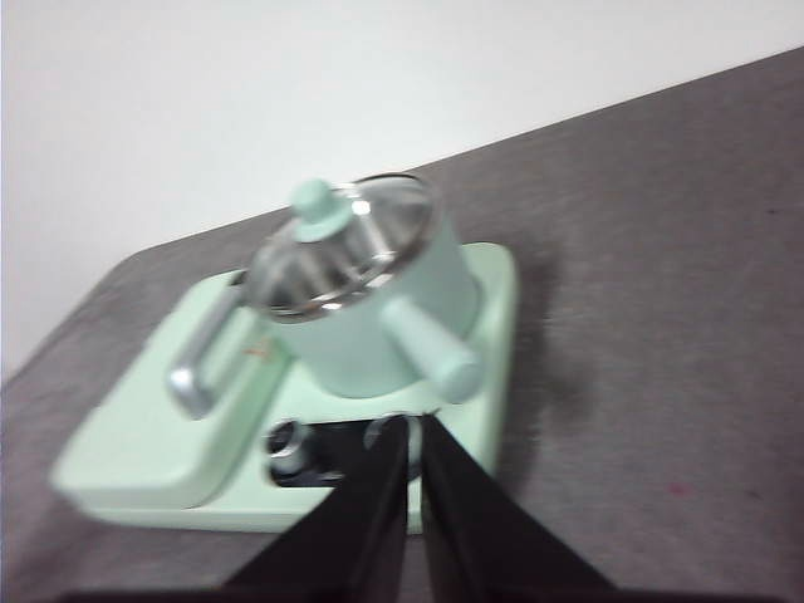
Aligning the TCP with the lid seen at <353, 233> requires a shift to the left.
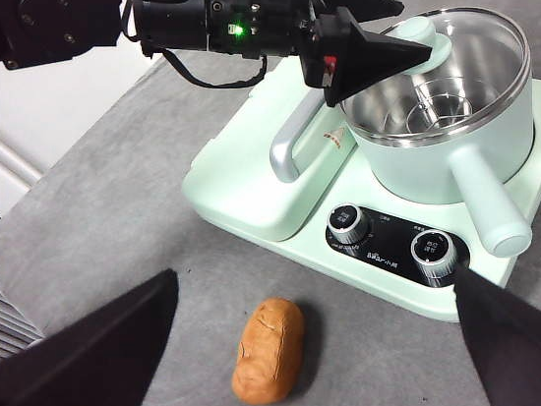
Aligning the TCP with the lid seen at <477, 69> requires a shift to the right.
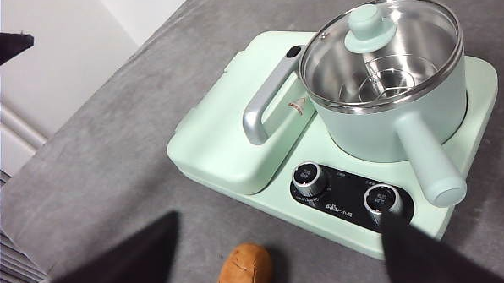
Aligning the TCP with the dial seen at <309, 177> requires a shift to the right.
